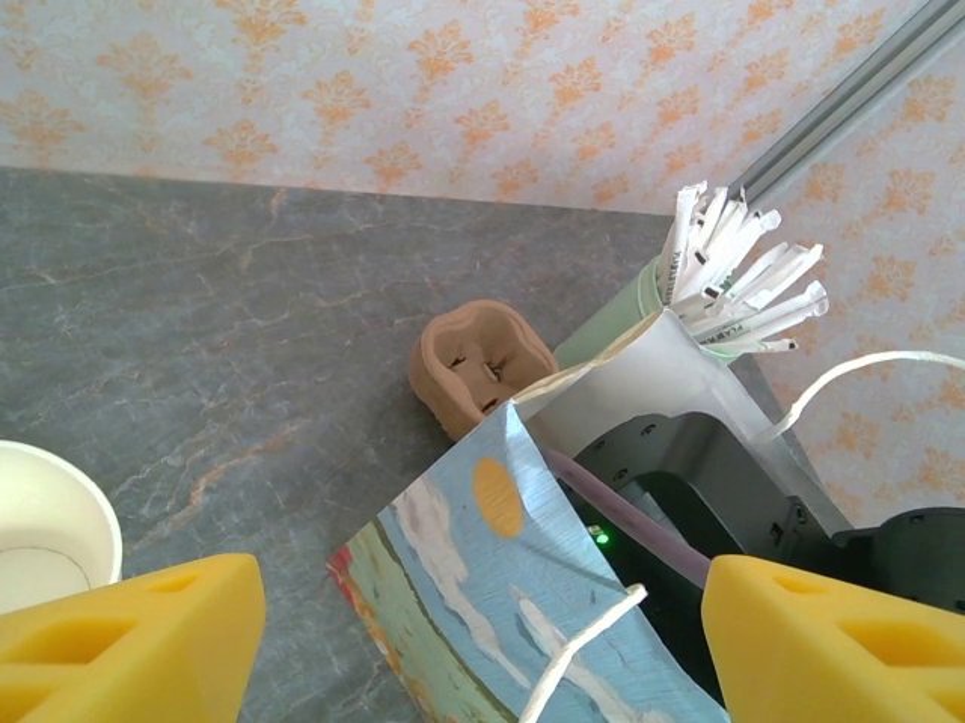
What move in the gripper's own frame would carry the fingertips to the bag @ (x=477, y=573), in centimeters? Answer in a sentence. In the end effector's own frame, reaching the bag @ (x=477, y=573) takes a move of 0.2 centimeters left, 11.4 centimeters down and 11.4 centimeters forward.
